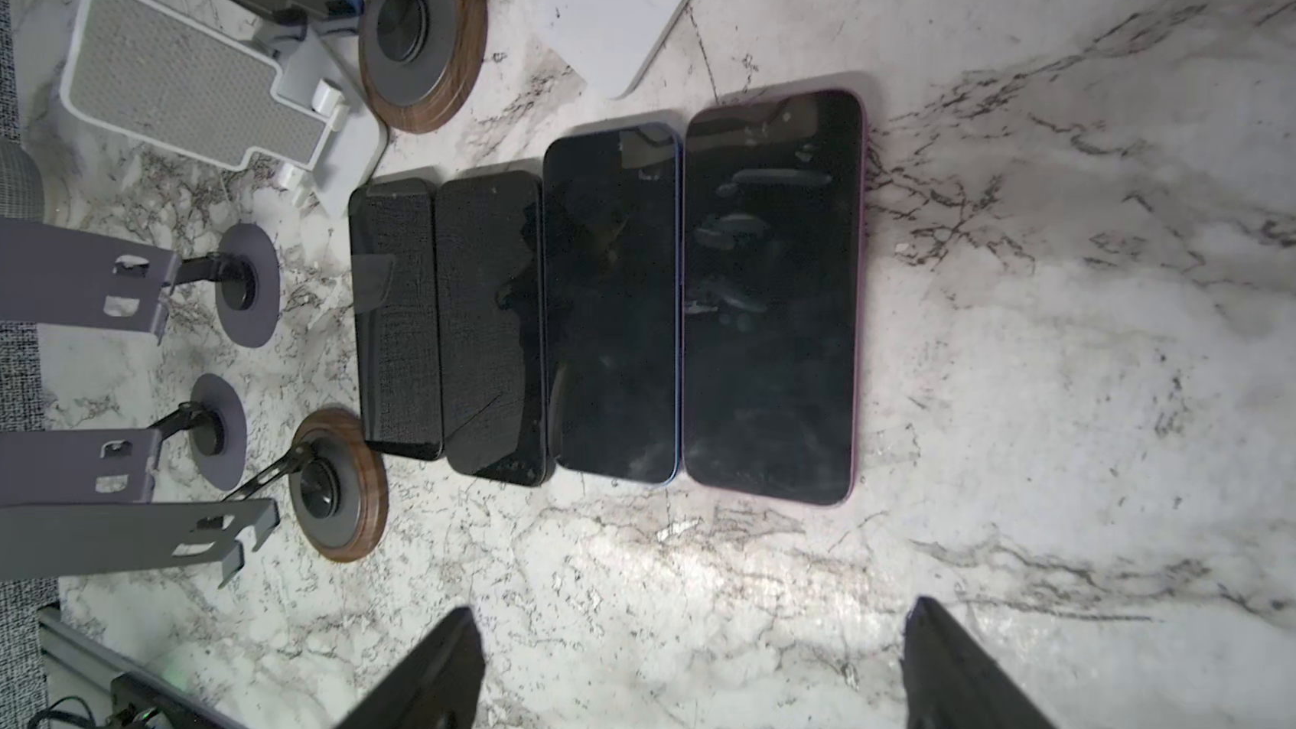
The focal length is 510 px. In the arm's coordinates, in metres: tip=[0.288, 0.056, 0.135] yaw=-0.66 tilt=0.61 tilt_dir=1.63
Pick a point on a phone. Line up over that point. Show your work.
Phone: at (775, 156)
Where the gripper would land: (794, 476)
Gap right in the image ~ -0.006 m
Gap up in the image ~ 0.116 m
Image right, in the arm's axes = (cos(yaw), sin(yaw)) = (cos(-0.66), sin(-0.66)) = (0.790, -0.613)
Image up, in the arm's axes = (-sin(yaw), cos(yaw)) = (0.613, 0.790)
Move = gap right * image right + gap up * image up = -0.006 * (0.790, -0.613) + 0.116 * (0.613, 0.790) = (0.066, 0.095) m
Goal = tip + move = (0.288, 0.056) + (0.066, 0.095) = (0.354, 0.151) m
Length of the move = sqrt(0.066**2 + 0.095**2) = 0.116 m
Lined up before the move (within 0.02 m)? 0.116 >= 0.02, so no
